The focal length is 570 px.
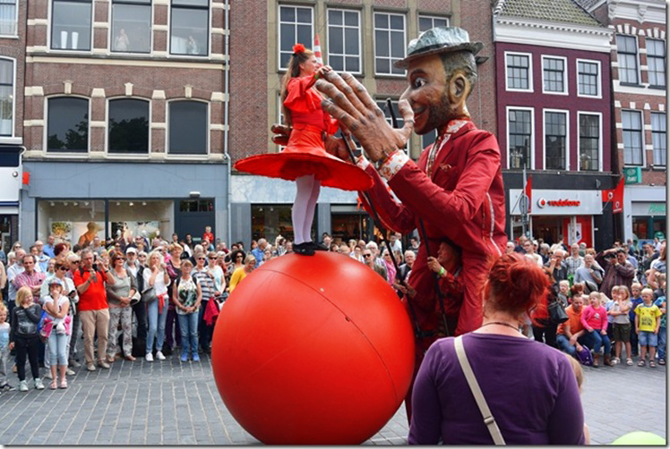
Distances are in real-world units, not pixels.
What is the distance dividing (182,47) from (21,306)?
13669 mm

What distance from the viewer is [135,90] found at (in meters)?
18.9

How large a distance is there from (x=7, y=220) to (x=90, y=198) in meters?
2.54

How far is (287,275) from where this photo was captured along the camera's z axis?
2828 millimetres

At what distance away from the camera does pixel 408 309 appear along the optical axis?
117 inches

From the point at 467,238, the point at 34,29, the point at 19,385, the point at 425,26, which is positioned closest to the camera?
the point at 467,238

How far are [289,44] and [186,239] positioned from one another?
806cm

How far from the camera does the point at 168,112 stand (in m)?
19.3

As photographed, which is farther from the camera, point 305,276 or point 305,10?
point 305,10

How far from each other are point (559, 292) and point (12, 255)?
10105 mm

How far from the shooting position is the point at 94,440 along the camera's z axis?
527cm

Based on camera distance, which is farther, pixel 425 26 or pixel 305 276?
pixel 425 26

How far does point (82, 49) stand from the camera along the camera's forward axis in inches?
736

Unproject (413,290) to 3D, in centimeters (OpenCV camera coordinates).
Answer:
(41, 35, 297)

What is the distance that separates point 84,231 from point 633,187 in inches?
845

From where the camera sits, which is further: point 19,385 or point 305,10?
point 305,10

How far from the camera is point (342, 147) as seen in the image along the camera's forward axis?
10.7 feet

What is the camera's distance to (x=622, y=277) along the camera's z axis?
37.0 feet

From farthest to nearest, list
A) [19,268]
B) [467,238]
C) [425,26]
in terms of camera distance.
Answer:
[425,26] → [19,268] → [467,238]

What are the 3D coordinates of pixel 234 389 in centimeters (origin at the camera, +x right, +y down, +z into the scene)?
(-50, 81, 279)

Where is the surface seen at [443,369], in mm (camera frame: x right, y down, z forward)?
(368, 492, 1912)

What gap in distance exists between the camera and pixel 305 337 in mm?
2586

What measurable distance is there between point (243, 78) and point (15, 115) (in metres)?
7.41
